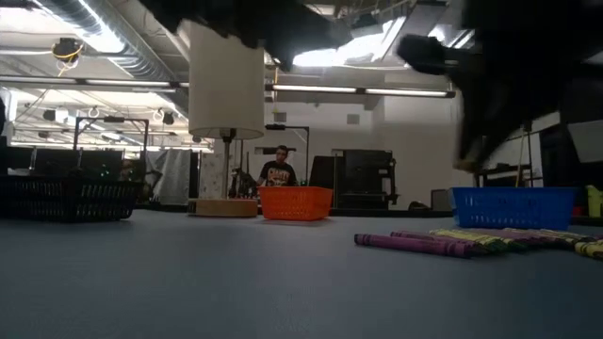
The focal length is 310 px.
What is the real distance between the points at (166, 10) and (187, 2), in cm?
4.0
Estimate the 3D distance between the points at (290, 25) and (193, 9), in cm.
12.7
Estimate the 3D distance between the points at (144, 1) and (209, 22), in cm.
10.9
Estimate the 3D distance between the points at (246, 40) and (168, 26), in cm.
10.8
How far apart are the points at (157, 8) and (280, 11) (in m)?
0.16
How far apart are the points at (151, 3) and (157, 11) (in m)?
0.04
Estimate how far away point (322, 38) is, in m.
0.31
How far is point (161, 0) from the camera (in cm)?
35.2
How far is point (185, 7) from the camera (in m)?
0.34
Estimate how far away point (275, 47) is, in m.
0.34
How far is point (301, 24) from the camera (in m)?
0.28
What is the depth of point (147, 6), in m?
0.39
